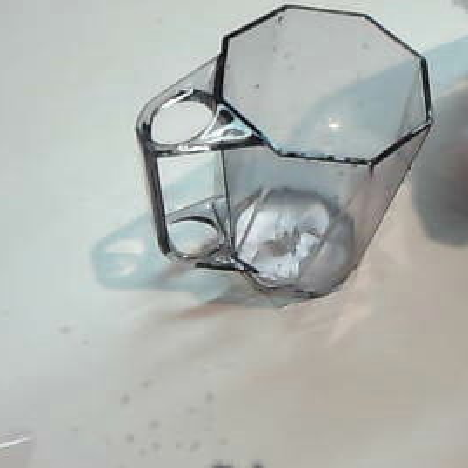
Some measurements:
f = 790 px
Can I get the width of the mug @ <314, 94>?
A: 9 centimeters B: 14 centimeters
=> A: 9 centimeters
